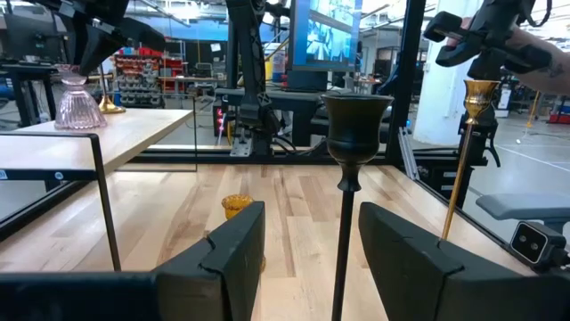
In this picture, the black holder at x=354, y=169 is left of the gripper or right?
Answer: right
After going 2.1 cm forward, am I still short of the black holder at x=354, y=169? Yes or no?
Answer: yes
